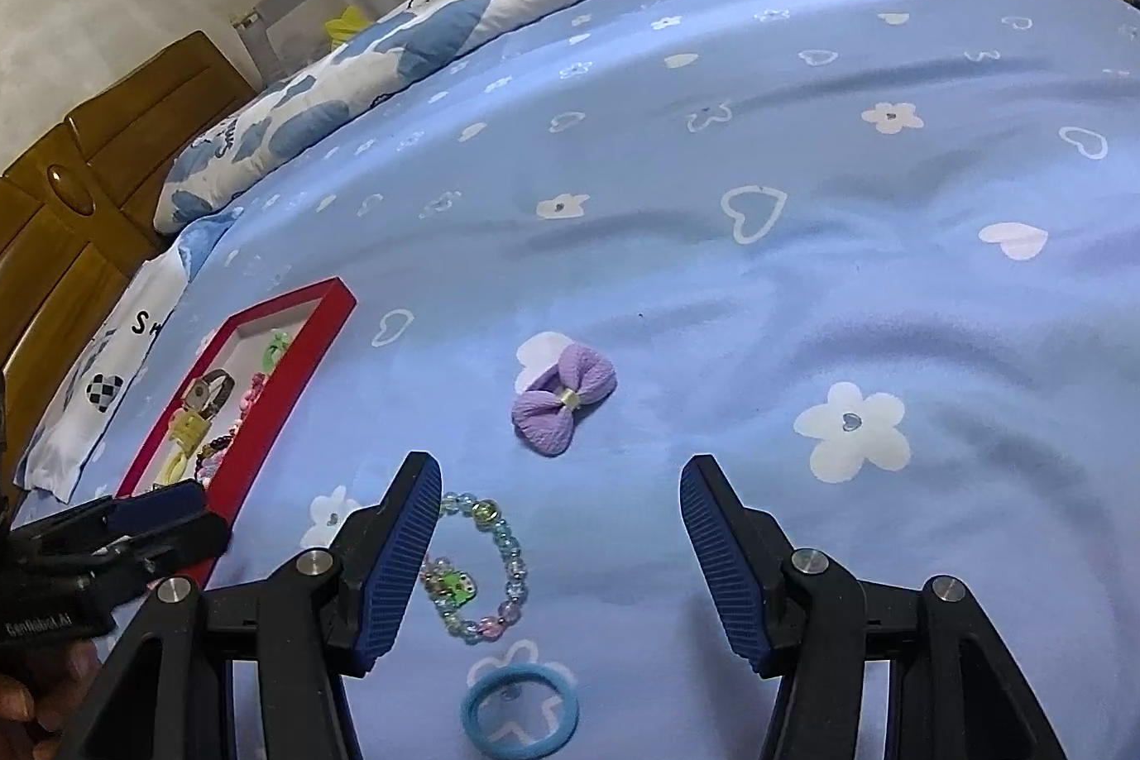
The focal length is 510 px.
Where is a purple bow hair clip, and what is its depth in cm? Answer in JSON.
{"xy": [584, 377], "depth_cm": 21.6}
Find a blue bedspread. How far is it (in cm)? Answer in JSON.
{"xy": [869, 198], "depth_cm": 22.4}
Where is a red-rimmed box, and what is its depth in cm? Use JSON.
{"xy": [318, 317], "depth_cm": 35.8}
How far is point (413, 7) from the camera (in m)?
1.062
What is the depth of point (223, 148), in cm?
105.7
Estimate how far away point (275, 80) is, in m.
1.527
